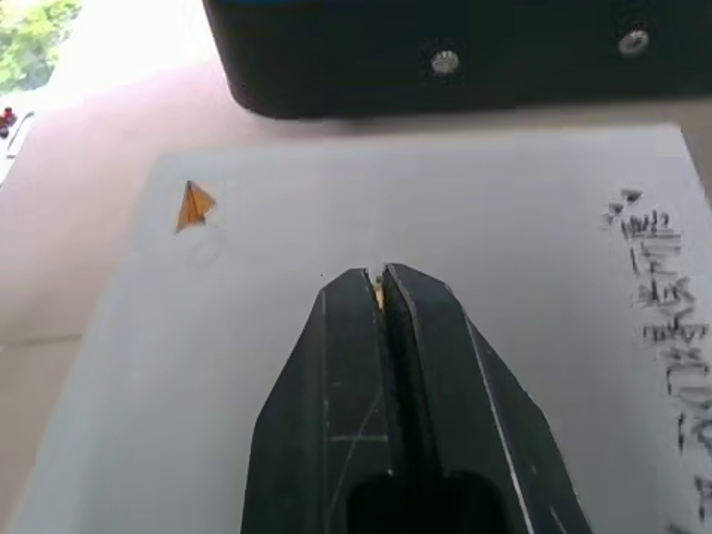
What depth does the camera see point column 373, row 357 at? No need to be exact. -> 0.07 meters
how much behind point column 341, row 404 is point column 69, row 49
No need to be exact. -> 0.36 meters
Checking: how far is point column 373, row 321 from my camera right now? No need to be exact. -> 0.08 meters
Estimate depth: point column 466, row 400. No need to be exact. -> 0.06 meters
